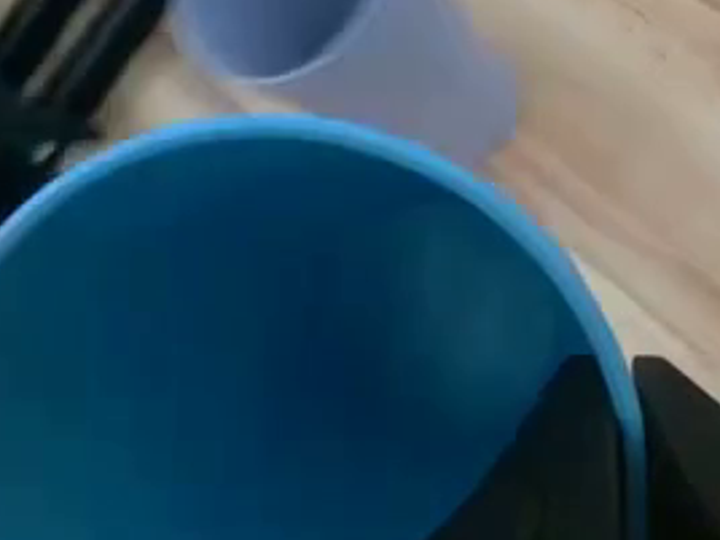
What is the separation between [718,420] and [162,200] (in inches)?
2.84

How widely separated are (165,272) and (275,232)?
0.02 metres

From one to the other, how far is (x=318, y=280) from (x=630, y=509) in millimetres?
68

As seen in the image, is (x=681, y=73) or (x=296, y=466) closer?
(x=296, y=466)

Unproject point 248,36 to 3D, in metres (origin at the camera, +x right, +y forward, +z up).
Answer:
(-0.037, 0.313, 0.080)

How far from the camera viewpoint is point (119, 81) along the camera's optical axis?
499 mm

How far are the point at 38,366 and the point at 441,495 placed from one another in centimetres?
6.3

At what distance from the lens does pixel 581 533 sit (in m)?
0.06

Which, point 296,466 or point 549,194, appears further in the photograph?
point 549,194

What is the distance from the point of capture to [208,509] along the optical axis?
0.453 ft

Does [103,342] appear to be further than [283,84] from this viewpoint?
No

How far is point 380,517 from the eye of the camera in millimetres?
146

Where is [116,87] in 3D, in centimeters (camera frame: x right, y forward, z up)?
(-12.5, 50.0, 9.7)

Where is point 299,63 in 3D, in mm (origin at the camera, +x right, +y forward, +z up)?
(-21, 330, 76)

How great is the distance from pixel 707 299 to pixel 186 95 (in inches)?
11.30

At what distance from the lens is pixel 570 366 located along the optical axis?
10.0 cm

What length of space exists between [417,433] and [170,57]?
0.38 meters

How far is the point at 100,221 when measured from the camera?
0.12 meters

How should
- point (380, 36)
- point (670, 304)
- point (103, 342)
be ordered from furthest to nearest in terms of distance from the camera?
point (670, 304) > point (380, 36) > point (103, 342)

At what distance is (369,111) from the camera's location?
29.9cm

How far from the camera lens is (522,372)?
13.5 cm

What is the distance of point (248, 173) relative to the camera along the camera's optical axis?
0.12 metres

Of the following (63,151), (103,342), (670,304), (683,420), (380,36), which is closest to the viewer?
(683,420)
